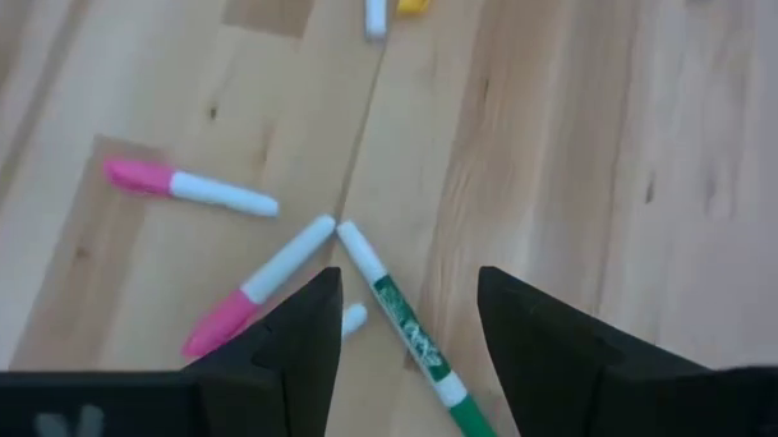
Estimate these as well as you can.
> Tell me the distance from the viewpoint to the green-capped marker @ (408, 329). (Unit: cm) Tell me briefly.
The green-capped marker @ (408, 329) appears at a camera distance of 17.6 cm.
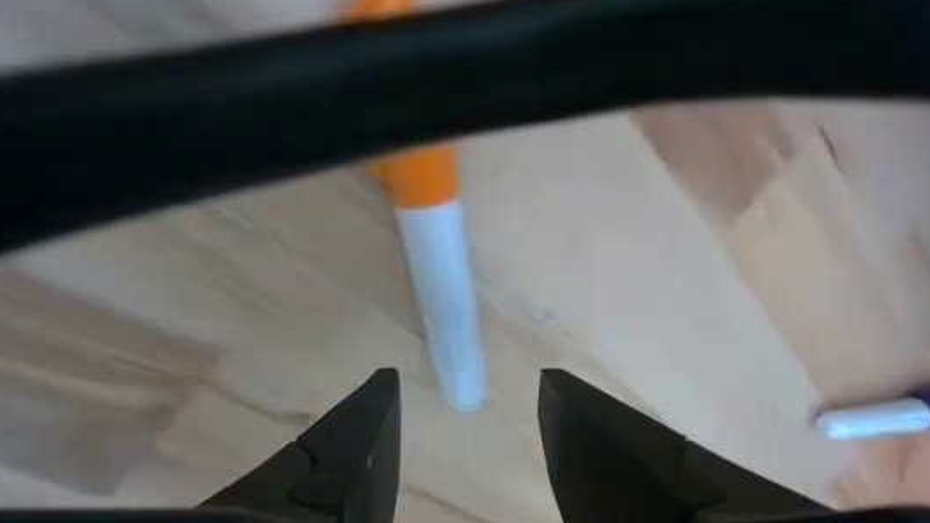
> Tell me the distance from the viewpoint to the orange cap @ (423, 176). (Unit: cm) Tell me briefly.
The orange cap @ (423, 176) appears at a camera distance of 10.0 cm.
